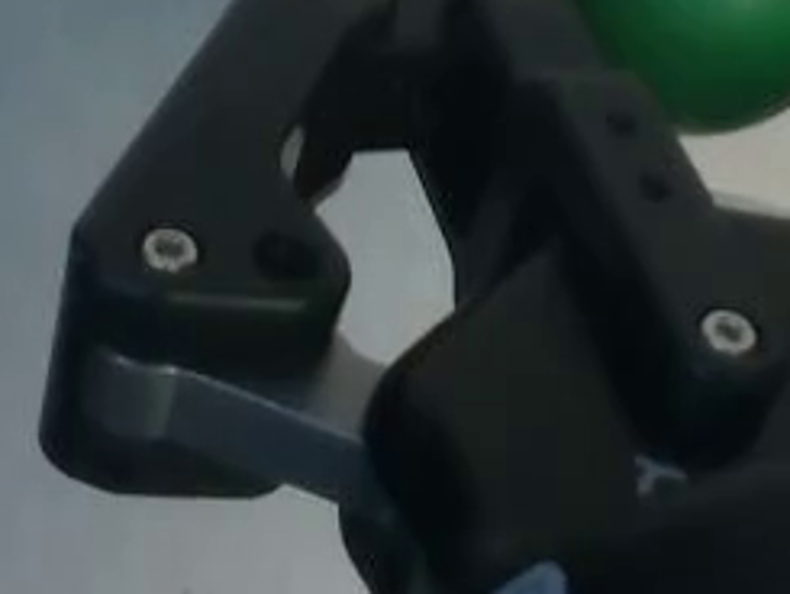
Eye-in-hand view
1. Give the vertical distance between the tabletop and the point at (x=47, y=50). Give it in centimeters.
Roughly 0.0 cm
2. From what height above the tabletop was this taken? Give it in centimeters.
Roughly 31.9 cm
